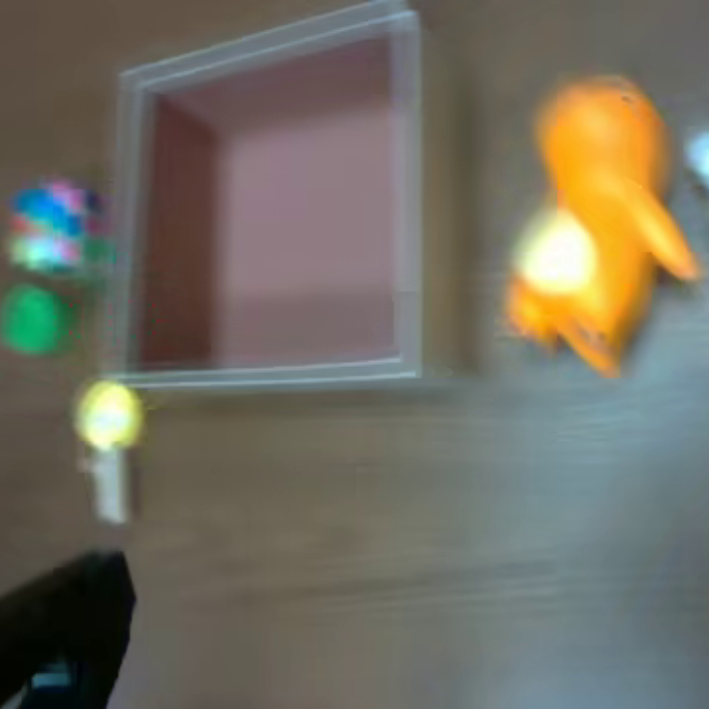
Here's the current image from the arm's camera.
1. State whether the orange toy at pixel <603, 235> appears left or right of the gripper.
Right
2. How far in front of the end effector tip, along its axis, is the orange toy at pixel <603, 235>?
About 22.8cm
